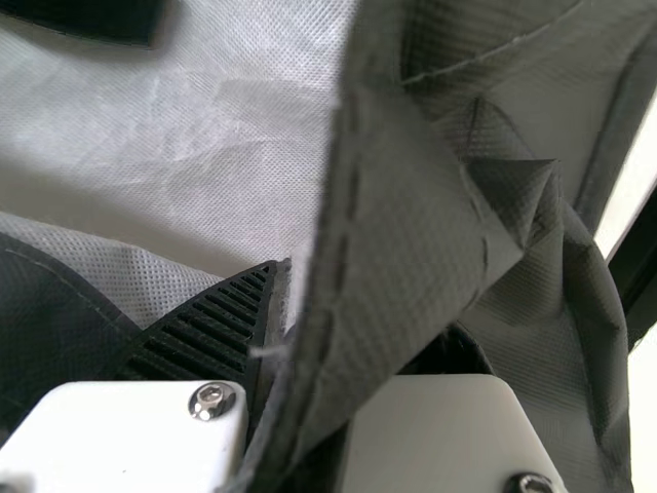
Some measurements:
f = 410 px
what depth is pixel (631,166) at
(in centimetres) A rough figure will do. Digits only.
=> 20
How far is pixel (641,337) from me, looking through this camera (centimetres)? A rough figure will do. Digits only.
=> 28
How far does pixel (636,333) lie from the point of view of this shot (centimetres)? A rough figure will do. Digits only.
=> 28
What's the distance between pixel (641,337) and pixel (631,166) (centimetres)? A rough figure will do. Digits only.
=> 14
